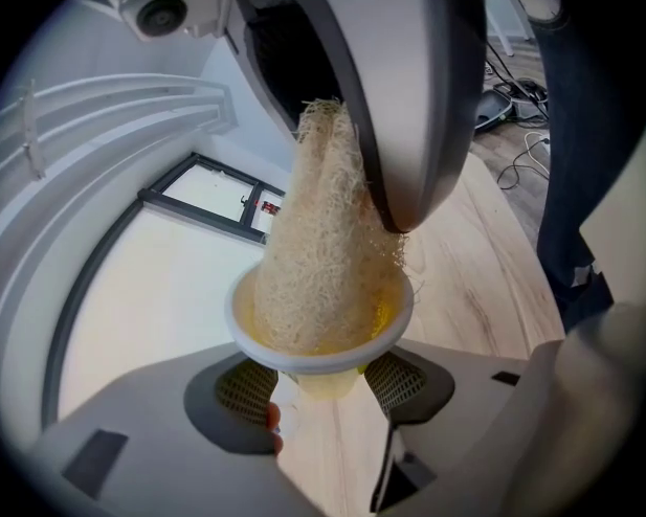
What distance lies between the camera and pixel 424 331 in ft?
0.492

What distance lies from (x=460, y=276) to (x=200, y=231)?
137.7cm

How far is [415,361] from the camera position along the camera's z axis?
63mm

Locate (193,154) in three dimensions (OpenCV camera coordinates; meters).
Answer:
(-1.426, -1.159, 1.262)

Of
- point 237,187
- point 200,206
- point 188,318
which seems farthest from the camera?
point 237,187

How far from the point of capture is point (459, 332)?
121 mm

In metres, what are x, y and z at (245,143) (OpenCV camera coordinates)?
(-0.922, -1.383, 1.546)

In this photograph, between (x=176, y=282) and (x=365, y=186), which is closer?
(x=365, y=186)

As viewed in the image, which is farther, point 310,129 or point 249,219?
point 249,219

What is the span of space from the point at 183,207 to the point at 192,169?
0.695 m

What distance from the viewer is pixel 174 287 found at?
695 mm

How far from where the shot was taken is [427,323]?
15.0cm

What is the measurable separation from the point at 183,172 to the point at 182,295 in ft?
4.035

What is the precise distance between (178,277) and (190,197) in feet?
2.470

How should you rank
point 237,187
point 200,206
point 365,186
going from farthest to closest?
point 237,187, point 200,206, point 365,186

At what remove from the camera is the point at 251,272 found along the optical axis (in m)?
0.089

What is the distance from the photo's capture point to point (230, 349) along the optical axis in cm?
7.4

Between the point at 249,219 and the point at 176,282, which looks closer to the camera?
the point at 176,282

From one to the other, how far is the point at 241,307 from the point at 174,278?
1052 mm

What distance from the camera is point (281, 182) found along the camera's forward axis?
1.785m

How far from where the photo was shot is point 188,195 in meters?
1.050

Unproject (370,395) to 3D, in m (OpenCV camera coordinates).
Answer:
(0.064, 0.182, 0.168)

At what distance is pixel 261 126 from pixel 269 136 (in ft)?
0.672
